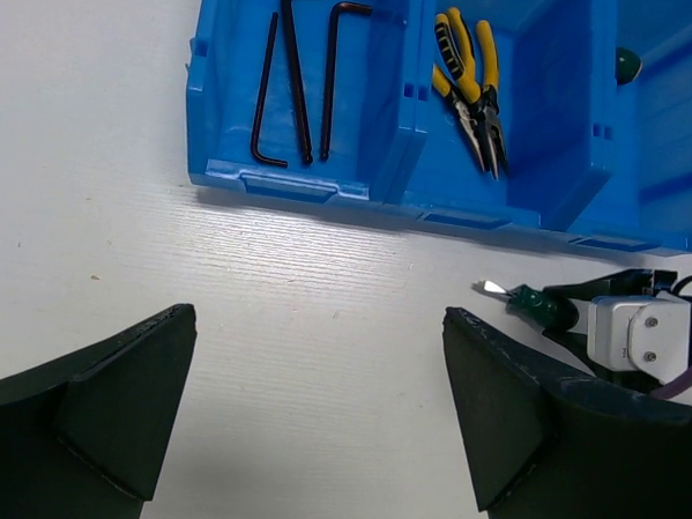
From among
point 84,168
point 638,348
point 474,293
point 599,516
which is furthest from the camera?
point 474,293

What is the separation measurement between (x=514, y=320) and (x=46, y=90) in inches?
18.16

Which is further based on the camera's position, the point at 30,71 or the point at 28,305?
the point at 30,71

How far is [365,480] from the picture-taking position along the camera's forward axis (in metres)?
0.384

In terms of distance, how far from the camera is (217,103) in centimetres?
35.8

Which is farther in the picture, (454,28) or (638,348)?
(454,28)

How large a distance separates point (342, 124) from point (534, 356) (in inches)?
13.99

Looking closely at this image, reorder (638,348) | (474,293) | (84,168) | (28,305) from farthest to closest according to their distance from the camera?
(474,293) → (84,168) → (28,305) → (638,348)

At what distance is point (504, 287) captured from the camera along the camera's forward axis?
1.437ft

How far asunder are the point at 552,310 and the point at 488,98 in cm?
20.7

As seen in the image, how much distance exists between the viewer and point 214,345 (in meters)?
0.371

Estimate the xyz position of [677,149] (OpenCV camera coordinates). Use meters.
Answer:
(0.321, -0.106, 0.445)

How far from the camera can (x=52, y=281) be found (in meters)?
0.351

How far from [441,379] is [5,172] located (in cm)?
40.7

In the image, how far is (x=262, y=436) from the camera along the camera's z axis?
0.370 meters

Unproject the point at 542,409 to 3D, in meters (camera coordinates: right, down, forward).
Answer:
(0.034, 0.026, 0.078)

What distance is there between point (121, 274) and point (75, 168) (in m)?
0.097

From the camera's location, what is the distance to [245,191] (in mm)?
359

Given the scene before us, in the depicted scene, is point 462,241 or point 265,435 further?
point 462,241

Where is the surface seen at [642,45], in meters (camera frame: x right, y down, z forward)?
(0.309, -0.222, 0.479)

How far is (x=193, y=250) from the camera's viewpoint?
378 mm

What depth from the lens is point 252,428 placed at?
36.9cm

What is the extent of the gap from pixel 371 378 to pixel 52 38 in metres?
0.399
